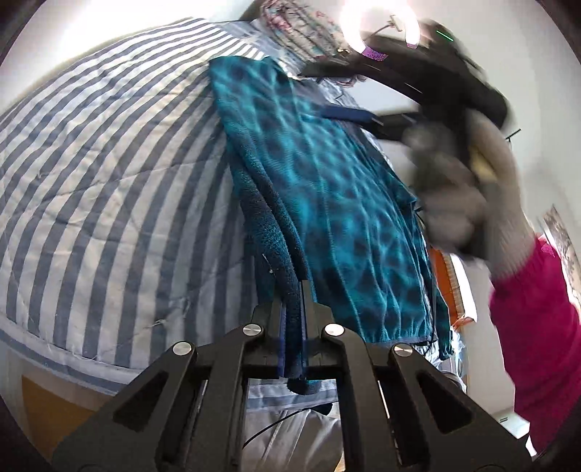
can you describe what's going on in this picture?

a gripper is held over a bed with striped bedding, and a long piece of dark teal fabric is spread out across it. a blurry black device is in the upper right, along with an arm in a bright pink sleeve. there's a patterned piece of fabric at the far end and a bright light near the top.

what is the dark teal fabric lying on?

the striped bedding

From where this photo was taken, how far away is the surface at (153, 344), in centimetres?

about 11 cm

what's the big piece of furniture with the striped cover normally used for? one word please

sleeping

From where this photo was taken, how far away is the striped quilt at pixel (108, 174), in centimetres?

about 13 cm

